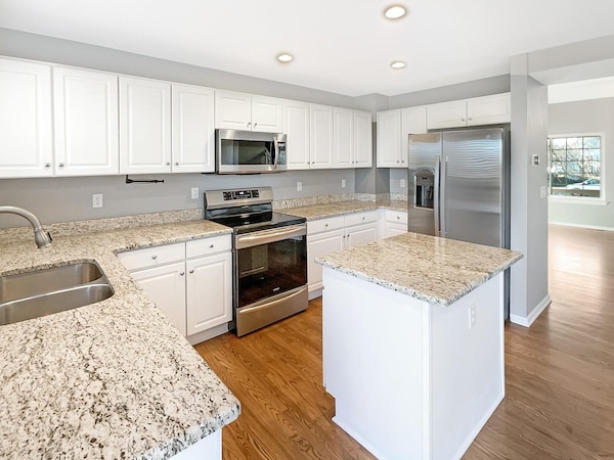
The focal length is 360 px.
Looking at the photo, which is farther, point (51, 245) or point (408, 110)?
point (408, 110)

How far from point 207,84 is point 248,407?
111 inches

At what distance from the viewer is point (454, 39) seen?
2.82m

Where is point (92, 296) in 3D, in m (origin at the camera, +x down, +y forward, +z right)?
(0.32, 1.72, -1.03)

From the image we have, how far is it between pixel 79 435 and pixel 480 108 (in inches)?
167

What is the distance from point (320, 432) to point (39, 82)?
9.20ft

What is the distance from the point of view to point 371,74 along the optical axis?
380 centimetres

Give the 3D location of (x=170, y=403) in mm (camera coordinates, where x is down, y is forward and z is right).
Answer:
(381, 796, -301)

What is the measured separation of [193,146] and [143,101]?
516 mm

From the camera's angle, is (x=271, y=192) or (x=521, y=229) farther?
(x=271, y=192)

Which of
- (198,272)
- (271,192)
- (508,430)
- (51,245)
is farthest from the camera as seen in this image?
(271,192)

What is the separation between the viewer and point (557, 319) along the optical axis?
3.44 metres

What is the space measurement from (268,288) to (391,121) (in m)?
2.75

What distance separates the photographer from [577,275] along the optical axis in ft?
15.6

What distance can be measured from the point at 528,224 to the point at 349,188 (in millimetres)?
2305

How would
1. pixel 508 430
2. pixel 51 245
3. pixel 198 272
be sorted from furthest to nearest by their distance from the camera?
pixel 198 272 → pixel 51 245 → pixel 508 430

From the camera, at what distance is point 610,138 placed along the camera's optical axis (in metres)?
7.38

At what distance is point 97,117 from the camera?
2.60 metres

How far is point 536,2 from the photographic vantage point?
2.26m

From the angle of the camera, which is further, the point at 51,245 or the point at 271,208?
the point at 271,208

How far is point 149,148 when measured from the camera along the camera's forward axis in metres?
2.88

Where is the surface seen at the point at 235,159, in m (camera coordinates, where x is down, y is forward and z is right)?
(-0.65, 3.34, -0.66)

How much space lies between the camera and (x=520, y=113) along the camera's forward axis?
3.26 metres
